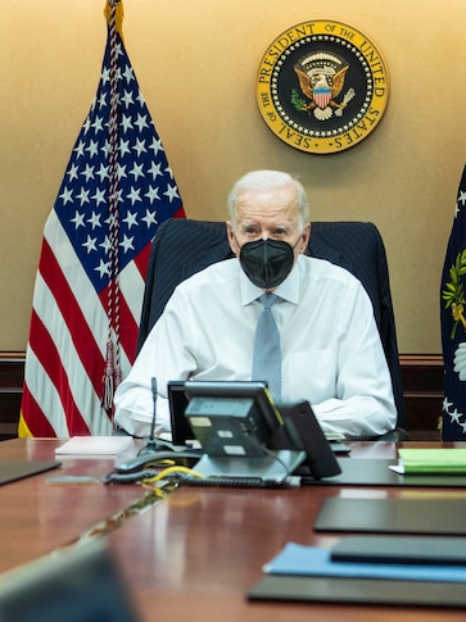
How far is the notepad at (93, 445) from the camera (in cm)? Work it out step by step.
Opposite edges: (56, 448), (128, 447)
True size ~ 18.2 cm
Size in pixels = sqrt((128 - 56)**2 + (448 - 447)**2) = 72 px
Focal length ~ 1130 px
Distance from the camera = focal length * true size / size in pixels = 1130 * 18.2 / 72 = 285.6 cm
